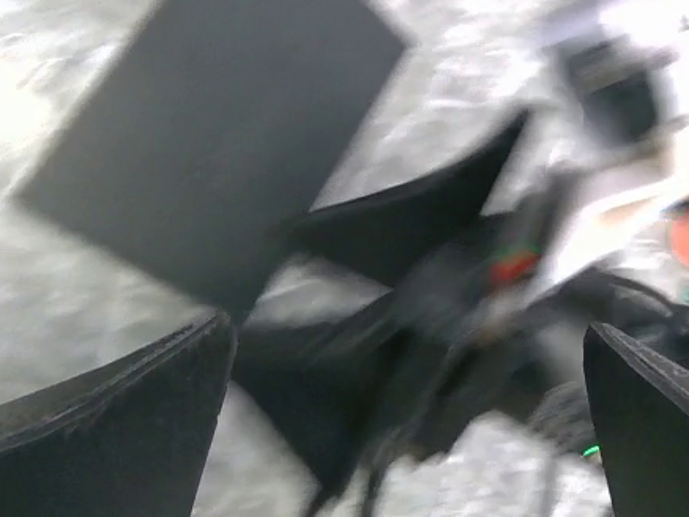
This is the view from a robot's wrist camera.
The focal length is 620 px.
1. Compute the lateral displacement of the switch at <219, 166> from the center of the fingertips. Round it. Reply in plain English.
Roughly 9cm to the left.
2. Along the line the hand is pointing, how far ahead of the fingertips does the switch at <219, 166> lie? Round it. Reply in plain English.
13cm in the pointing direction.
